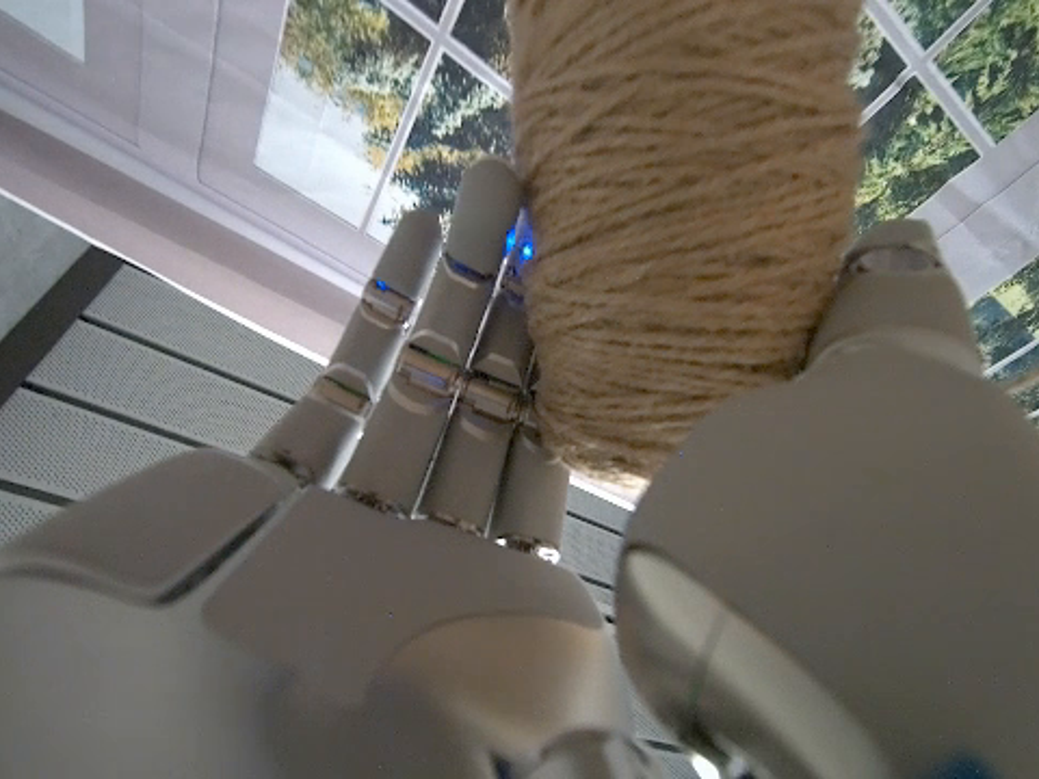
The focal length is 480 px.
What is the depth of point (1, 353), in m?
1.032
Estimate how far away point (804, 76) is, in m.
0.079
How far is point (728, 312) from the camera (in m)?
0.085
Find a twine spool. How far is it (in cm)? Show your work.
Position in the image: (687, 109)
Opposite edges: (537, 239), (847, 239)
Apparent size = 847 - 537 = 310 px
Actual size ≈ 5.6 cm
Distance = focal length * actual size / apparent size = 480 * 5.6 / 310 = 8.7 cm
